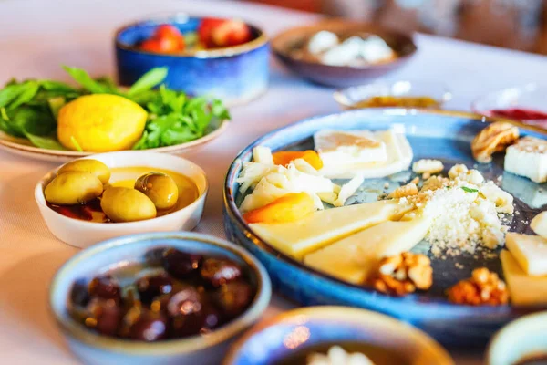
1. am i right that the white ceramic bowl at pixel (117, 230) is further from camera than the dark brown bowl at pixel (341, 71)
No
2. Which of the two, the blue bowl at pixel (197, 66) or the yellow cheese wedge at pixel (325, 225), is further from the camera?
blue bowl
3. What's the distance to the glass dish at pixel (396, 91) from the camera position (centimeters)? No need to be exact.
72
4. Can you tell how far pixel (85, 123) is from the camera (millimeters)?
608
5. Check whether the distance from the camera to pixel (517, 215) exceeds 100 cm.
No
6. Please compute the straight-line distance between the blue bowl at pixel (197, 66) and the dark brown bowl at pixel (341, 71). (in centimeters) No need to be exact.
11
